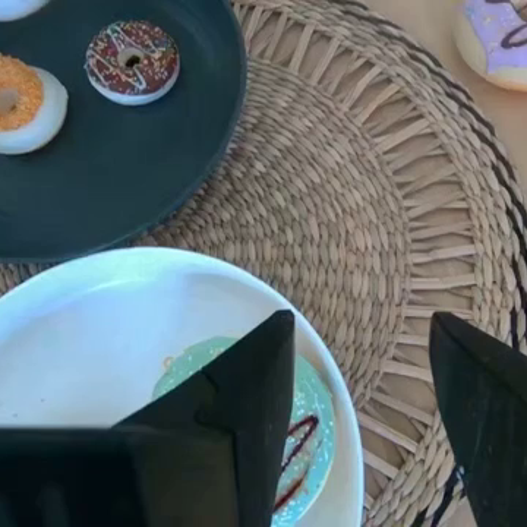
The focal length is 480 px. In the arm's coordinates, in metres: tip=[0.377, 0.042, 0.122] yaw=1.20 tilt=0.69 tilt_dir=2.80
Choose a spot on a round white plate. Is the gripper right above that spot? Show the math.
Round white plate: at (43, 330)
Spot straight below the gripper: (350, 381)
Offset right in the image ≈ -0.148 m
Offset up in the image ≈ 0.025 m
Image right, in the arm's axes = (cos(yaw), sin(yaw)) = (cos(1.20), sin(1.20)) = (0.362, 0.932)
Image up, in the arm's axes = (-sin(yaw), cos(yaw)) = (-0.932, 0.362)
Move = offset right × image right + offset up × image up = -0.148 × (0.362, 0.932) + 0.025 × (-0.932, 0.362) = (-0.077, -0.129) m
Target = tip + move = (0.377, 0.042) + (-0.077, -0.129) = (0.300, -0.087) m
Distance to move = √((-0.077)² + (-0.129)²) = 0.150 m
Lined up (within 0.02 m)? 0.150 ≥ 0.02, so no
